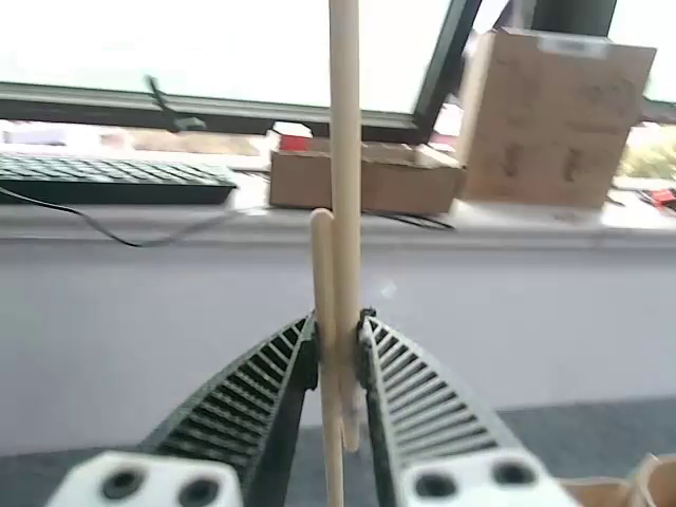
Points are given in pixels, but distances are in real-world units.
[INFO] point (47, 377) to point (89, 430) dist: 6.9 centimetres
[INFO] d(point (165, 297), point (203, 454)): 36.9 centimetres
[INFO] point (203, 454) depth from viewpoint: 8.5 centimetres
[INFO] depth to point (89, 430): 46.5 centimetres
